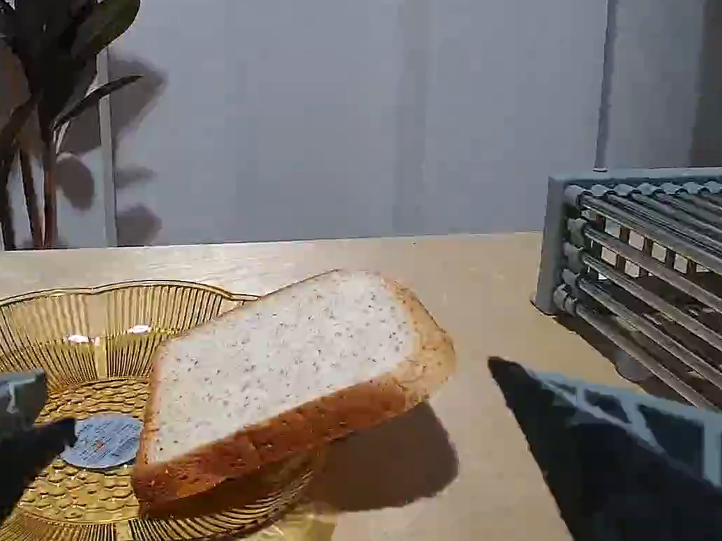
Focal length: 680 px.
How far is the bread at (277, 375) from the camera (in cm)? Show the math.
Physical size ≈ 12.8 cm
Edges: (145, 426), (431, 317)
Apparent size = √((431 - 145)² + (426 - 317)²) = 306 px
Depth = focal length · physical size / apparent size = 680 · 12.8 / 306 = 28.4 cm
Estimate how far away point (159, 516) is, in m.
0.243
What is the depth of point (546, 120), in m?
1.730
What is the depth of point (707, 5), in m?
1.922
